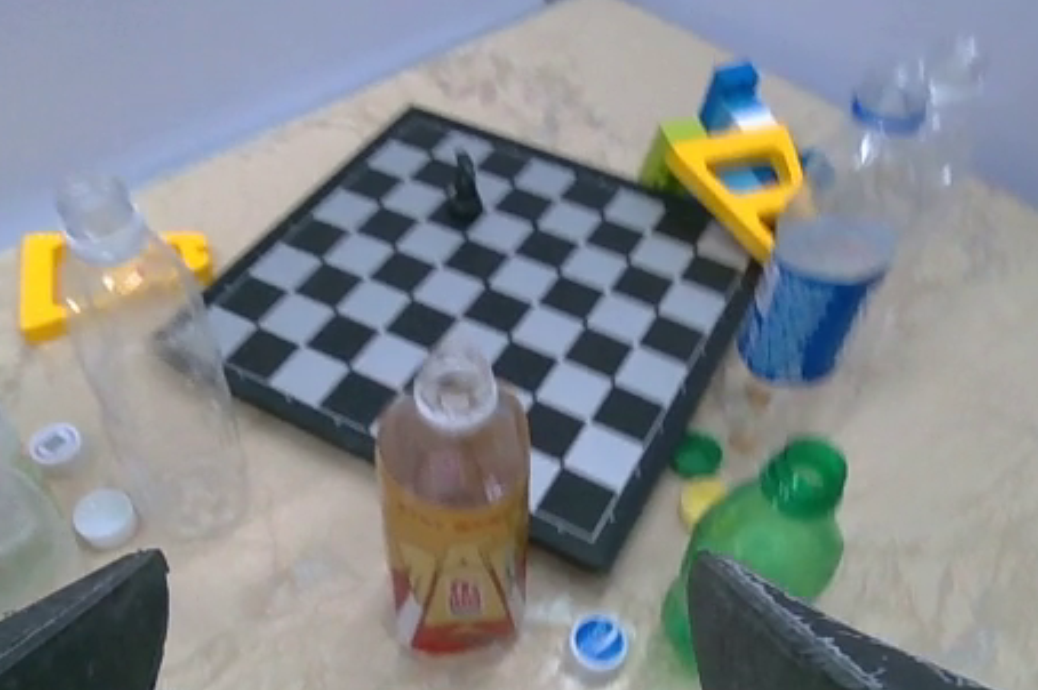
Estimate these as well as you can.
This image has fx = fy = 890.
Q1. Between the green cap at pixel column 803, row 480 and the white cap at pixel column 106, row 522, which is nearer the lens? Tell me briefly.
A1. The green cap is closer to the camera.

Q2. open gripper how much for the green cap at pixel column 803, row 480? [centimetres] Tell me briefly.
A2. My estimate is 3.1 centimeters.

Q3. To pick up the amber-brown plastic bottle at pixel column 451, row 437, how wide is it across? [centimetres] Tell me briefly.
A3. 5.7 centimeters

